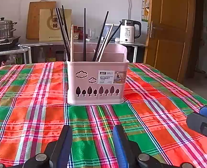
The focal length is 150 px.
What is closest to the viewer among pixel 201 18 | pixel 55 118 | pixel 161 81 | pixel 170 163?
pixel 170 163

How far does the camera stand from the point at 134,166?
0.07 metres

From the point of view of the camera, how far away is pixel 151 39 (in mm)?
1446

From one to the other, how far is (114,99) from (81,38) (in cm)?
131.8

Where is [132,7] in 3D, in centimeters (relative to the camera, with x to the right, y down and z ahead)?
(38.0, -97.8, 169.2)

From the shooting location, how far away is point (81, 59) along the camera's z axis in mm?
361

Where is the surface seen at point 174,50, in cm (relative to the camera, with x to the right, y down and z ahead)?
(87.2, -41.8, 164.2)

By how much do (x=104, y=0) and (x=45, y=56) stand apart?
0.96 metres

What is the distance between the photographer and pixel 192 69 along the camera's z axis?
300.3 cm

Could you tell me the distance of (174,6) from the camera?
1.40 metres

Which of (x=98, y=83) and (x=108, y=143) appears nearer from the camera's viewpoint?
(x=108, y=143)

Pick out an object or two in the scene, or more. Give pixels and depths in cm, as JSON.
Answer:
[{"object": "steamer pot", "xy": [3, 28], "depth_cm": 108.9}, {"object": "pink utensil basket", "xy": [96, 82], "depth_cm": 35.0}]

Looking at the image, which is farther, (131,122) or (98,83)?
(98,83)

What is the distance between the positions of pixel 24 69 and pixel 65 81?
241 mm

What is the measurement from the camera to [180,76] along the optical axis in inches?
74.49

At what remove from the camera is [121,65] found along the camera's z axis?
13.54 inches

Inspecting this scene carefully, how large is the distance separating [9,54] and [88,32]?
884 mm

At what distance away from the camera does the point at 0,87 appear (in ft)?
1.32
